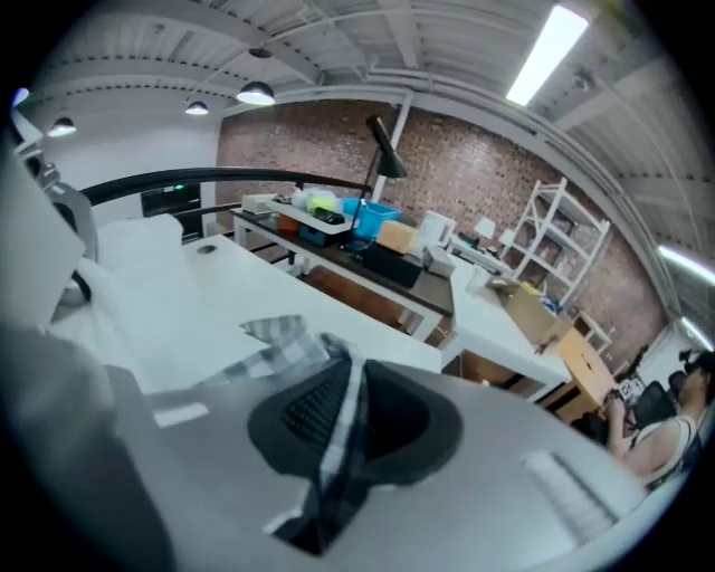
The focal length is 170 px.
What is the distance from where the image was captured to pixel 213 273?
13.94 inches

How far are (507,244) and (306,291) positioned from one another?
7.327 ft

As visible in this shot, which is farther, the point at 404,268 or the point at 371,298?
the point at 371,298

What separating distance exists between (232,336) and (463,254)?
2.049 metres

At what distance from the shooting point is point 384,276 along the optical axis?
0.586m

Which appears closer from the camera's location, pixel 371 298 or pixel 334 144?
pixel 371 298

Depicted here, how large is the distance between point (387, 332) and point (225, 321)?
33.1 cm

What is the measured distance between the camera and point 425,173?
7.041ft

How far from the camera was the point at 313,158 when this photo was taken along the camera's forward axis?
8.981 feet

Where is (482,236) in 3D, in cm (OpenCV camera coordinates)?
(180.6, -62.7, 212.8)

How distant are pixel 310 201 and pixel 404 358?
670mm

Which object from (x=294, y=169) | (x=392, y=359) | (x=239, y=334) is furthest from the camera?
(x=294, y=169)

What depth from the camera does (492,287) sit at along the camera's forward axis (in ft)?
2.508

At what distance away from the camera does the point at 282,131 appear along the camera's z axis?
2743 mm

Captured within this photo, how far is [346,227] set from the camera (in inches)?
26.48

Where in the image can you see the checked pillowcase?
(339, 430)

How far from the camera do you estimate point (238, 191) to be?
3936 millimetres

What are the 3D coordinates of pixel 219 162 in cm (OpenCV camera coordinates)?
(-460.4, -383.5, 392.6)
